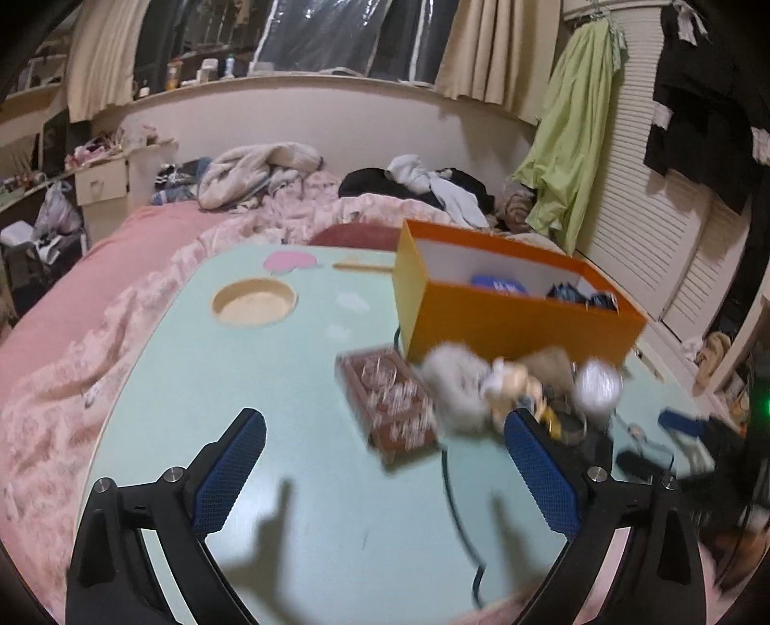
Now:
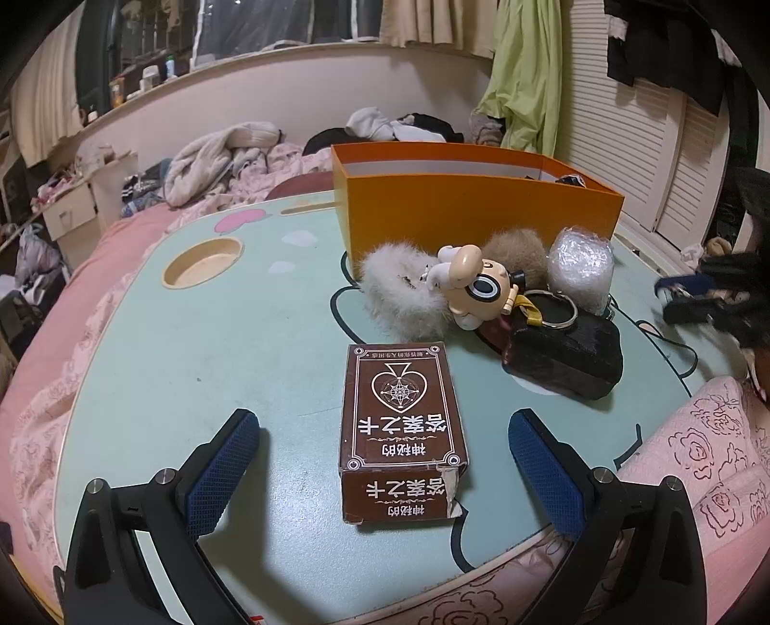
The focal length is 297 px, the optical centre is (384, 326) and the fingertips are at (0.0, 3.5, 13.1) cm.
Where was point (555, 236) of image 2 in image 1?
[582, 362]
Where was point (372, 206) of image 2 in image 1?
[441, 307]
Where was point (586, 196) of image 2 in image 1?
[617, 321]
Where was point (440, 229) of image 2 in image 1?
[489, 333]
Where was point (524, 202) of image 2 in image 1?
[563, 320]
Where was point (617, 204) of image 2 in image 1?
[639, 327]
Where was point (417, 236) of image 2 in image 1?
[471, 338]
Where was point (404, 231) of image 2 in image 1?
[461, 331]
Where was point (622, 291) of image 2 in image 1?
[624, 404]
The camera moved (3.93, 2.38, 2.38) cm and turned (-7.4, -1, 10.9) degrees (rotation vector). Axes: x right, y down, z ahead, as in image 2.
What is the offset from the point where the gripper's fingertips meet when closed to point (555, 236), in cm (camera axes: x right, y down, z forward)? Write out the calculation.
Same point in image 1: (582, 362)
Lens distortion: too large to triangulate
Depth ~ 17.9 cm
Right of the camera ~ 12.1 cm
Down from the camera ~ -6.4 cm
Offset = (right, down, depth) - fingertips = (12.1, -6.4, 17.9) - (0.0, 3.5, 13.1) = (12.1, -9.9, 4.8) cm
Between the fingers? no
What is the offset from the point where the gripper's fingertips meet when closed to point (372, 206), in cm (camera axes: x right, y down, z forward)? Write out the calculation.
Same point in image 1: (441, 307)
Lens distortion: small
Without the rotation = (441, 307) rotated by (7.4, 1, -10.9) degrees = (439, 257)
Parallax in x = 439 - 372 = 67 px
Pixels from centre = 439 - 384 = 55 px
Depth = (focal length * move right - pixels from centre * move ahead) / parallax = (297 * 3.93 - 55 * 2.38) / 67 = (1167.21 - 130.9) / 67 = 1036.31 / 67 = 15.5 cm
Right of the camera ~ -0.7 cm
Down from the camera ~ -6.6 cm
Offset = (right, down, depth) - fingertips = (-0.7, -6.6, 15.5) - (0.0, 3.5, 13.1) = (-0.7, -10.1, 2.4) cm
Between the fingers? no
